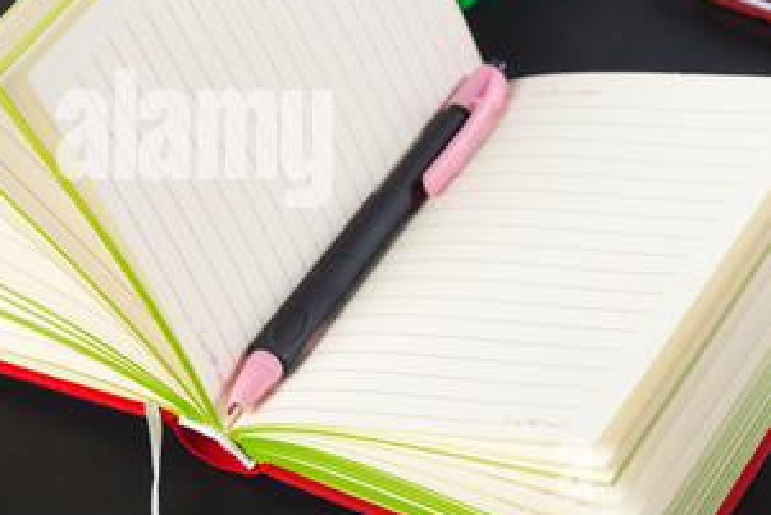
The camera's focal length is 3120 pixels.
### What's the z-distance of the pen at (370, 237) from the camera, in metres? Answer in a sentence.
The depth of the pen at (370, 237) is 0.781 metres.

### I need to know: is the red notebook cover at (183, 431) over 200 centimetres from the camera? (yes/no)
no

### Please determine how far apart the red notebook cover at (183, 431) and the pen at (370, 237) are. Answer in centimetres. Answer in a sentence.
The red notebook cover at (183, 431) and the pen at (370, 237) are 6.8 centimetres apart.

